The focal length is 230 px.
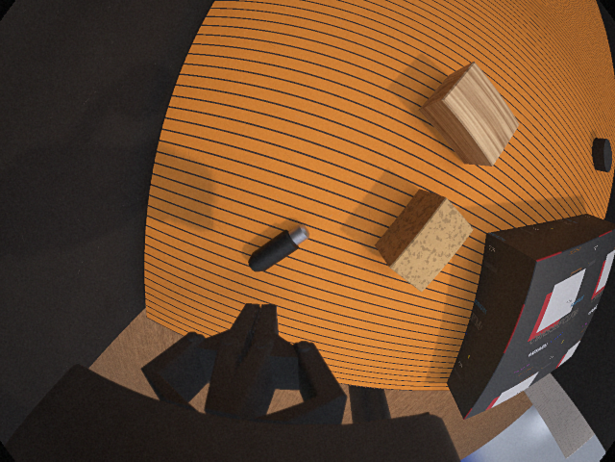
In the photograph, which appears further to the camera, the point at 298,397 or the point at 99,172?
the point at 298,397

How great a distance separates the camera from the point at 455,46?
132 millimetres

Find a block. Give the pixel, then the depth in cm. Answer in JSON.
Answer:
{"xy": [471, 115], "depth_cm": 11.7}

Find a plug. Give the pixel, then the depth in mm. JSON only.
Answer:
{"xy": [278, 248], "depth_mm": 174}

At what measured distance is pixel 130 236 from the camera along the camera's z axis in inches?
7.62

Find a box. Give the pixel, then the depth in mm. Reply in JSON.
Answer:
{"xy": [424, 238], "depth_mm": 140}

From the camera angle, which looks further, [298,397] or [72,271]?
[298,397]

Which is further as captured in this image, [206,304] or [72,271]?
[206,304]

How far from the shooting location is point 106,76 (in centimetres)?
9.1

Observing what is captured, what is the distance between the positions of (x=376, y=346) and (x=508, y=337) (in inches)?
5.58

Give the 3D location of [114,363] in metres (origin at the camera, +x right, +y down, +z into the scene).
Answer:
(-1.907, 1.308, 1.454)

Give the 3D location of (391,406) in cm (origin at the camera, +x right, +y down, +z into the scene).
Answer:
(67.2, 140.2, 139.3)

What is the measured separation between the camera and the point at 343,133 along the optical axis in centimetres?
16.5

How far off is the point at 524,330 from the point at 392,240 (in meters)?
0.166

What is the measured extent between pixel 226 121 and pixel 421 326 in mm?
274

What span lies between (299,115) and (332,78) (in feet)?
0.131

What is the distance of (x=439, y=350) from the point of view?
22.8 cm

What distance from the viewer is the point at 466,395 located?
191mm

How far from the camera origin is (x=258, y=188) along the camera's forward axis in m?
0.179

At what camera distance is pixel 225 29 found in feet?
0.452
